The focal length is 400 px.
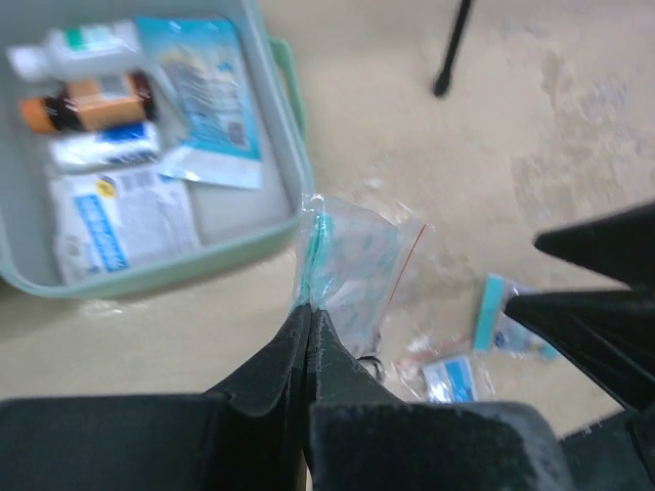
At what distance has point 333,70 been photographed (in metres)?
0.42

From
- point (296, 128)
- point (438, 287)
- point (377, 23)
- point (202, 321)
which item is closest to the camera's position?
point (296, 128)

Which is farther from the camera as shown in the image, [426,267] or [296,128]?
[426,267]

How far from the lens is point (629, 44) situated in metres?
0.51

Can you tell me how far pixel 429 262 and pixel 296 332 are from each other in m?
0.32

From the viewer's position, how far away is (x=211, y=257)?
0.30 metres

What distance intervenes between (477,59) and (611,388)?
1.276ft

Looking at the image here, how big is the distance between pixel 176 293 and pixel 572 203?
437 millimetres

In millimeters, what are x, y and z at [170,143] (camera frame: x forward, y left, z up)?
(357, 147, 95)

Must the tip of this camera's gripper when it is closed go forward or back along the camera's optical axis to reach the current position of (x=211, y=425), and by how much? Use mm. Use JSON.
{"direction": "back", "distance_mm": 115}

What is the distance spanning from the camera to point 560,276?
1.433ft

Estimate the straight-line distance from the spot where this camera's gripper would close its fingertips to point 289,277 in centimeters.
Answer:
23.5

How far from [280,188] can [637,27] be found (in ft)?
1.69

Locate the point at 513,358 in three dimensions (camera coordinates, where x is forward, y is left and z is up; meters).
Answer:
(0.412, -0.186, -0.114)

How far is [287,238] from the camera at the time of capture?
34.6 cm

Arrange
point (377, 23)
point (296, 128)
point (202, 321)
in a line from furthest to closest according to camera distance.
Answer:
point (377, 23)
point (202, 321)
point (296, 128)

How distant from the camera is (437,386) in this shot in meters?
0.38

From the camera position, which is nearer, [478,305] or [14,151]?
[14,151]

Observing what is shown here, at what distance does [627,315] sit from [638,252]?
0.258 ft

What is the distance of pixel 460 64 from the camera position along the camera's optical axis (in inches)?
17.80

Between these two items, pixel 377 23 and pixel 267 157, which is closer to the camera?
pixel 267 157

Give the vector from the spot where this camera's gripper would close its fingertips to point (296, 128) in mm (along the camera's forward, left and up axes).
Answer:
(168, 22, 120)

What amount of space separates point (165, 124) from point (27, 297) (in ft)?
0.63

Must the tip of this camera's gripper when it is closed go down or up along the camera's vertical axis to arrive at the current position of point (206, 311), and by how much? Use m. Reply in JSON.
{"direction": "down", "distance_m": 0.033}

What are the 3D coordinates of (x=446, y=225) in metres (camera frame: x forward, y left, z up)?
(0.419, -0.118, 0.024)

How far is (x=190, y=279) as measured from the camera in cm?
36.4

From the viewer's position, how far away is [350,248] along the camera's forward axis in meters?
0.17
